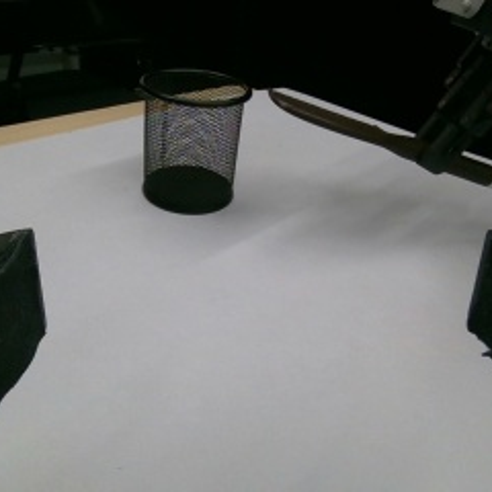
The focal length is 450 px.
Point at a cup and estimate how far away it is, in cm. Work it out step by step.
Pixel: (177, 183)
Edges: (195, 70), (195, 214)
Size in the image = 214 − 70 = 144 px
Actual size ≈ 12.8 cm
Depth = focal length × actual size / size in the image = 450 × 12.8 / 144 = 40.0 cm
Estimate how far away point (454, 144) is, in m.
0.348
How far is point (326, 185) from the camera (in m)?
0.456
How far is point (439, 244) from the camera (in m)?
0.386
